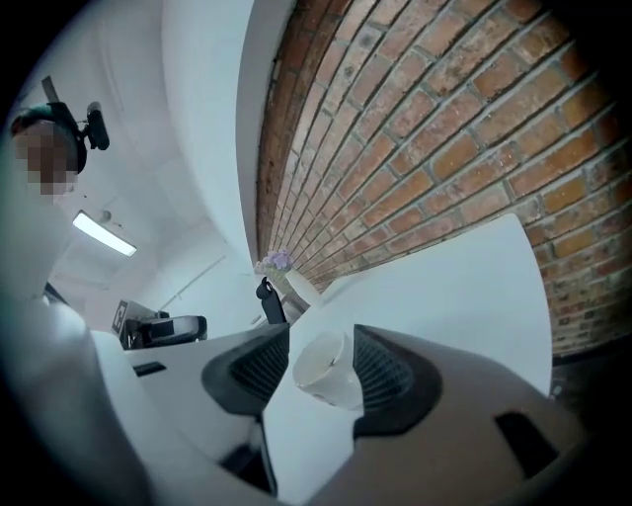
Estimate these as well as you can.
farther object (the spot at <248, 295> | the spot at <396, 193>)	spot at <248, 295>
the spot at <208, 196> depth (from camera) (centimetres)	142.6
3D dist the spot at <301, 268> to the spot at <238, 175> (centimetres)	79.2
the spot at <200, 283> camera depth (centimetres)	245.3
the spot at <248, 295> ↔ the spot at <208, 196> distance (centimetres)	196.1
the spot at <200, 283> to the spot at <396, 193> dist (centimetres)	335.1
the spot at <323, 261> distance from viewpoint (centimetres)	84.4
